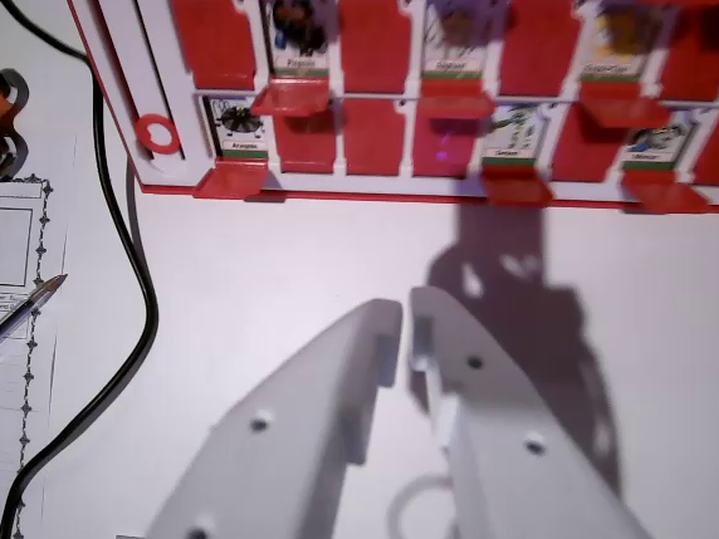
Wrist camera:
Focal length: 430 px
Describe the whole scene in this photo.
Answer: A red and white game board with picture cards and flaps lies along the top of a white surface. A black cable curves down the left side near a printed sheet and a pen. The pale jaws of a gripper reach in from the bottom.
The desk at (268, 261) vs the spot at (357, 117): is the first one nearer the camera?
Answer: no
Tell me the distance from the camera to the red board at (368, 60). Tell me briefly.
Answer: Somewhere near 175 mm.
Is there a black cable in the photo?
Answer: Yes, a black cable curves down the left side.
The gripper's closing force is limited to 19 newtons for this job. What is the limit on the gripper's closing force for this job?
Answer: 19 newtons
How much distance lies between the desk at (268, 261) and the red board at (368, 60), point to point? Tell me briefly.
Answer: ~109 mm
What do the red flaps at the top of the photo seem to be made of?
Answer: They seem to be made of plastic.
